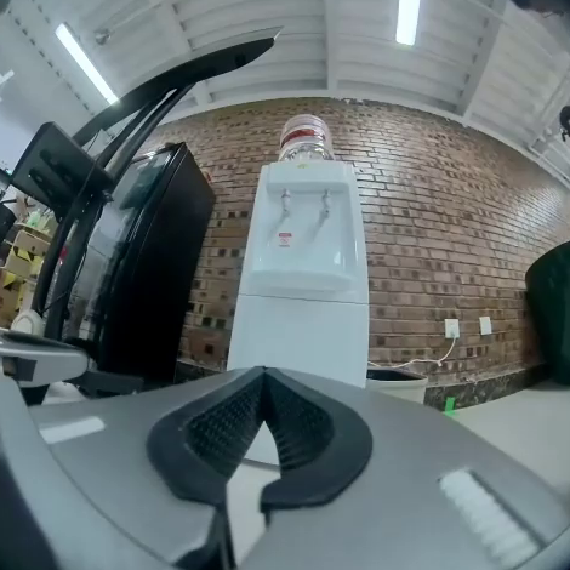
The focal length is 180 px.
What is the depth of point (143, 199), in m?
0.55
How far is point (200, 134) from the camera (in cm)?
130.1
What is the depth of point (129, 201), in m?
0.57
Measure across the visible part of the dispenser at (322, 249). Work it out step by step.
True size ≈ 28.5 cm
Edge pixels: (248, 239), (365, 255)
Size in pixels = √((365 − 248)² + (255 − 239)²) = 118 px
